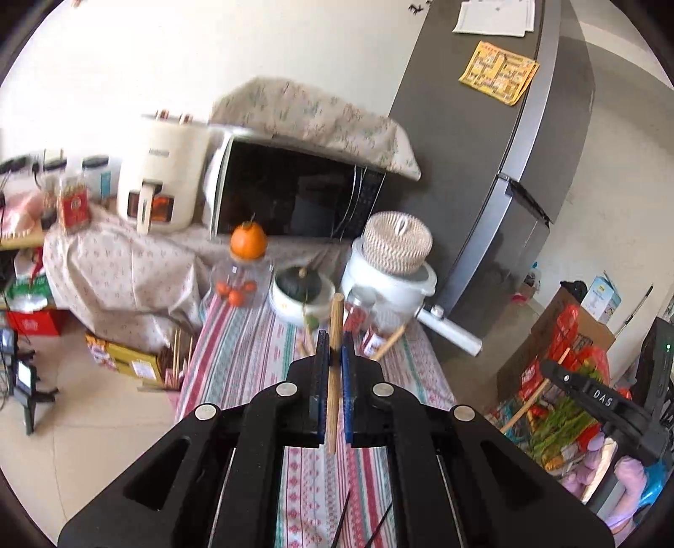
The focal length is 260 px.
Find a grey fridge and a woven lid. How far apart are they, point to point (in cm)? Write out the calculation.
Grey fridge: at (497, 166), depth: about 59.7 cm
Woven lid: at (396, 240), depth: about 57.1 cm
Offset in the image plane: about 40.4 cm
Depth offset = 59.7 - 57.1 = 2.6 cm
Distance = sqrt(offset in the image plane^2 + depth offset^2) = sqrt(40.4^2 + 2.6^2) = 40.5 cm
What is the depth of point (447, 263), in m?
0.767
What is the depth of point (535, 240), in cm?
93.7
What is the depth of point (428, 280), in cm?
63.2
